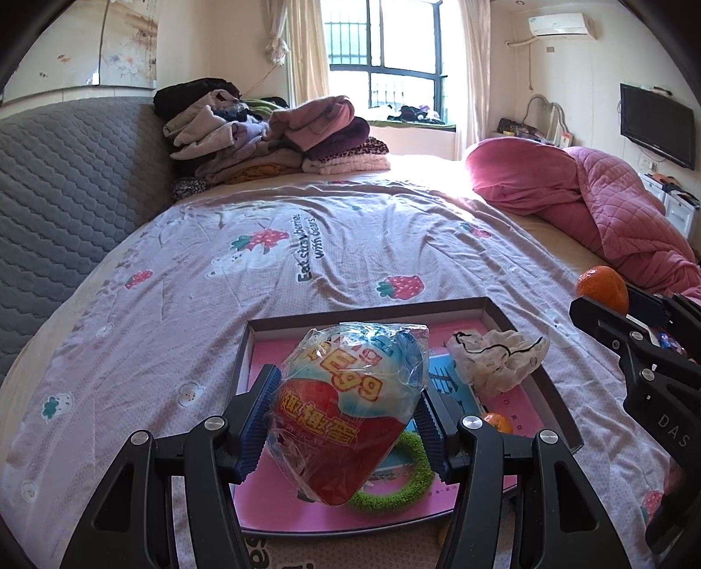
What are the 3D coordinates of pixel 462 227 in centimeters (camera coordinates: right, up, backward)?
(24.3, 15.3, -51.7)

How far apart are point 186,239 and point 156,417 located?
447mm

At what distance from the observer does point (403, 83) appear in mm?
2482

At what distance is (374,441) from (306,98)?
258.8 centimetres

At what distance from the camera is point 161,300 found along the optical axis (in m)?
0.36

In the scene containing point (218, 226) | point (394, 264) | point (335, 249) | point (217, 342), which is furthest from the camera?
point (218, 226)

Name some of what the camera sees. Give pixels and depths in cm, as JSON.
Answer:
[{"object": "tray", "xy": [554, 400], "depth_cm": 19.0}, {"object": "wrapped egg", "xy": [351, 412], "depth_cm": 7.7}]

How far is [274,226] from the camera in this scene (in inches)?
21.68

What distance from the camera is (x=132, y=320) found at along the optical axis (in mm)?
324

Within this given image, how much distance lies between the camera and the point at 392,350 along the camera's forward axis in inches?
3.53

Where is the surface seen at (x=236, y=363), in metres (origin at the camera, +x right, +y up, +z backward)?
(-0.108, -0.062, -0.248)

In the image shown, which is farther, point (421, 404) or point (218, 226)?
point (218, 226)

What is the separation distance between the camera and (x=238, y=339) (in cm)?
30.2

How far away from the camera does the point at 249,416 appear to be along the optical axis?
7.9 centimetres

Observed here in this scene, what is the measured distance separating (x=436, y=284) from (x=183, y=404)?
14.34 inches

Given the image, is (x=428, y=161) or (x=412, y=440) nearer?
(x=412, y=440)

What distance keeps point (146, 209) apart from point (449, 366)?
1089 mm

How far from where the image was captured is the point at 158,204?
2.813 feet
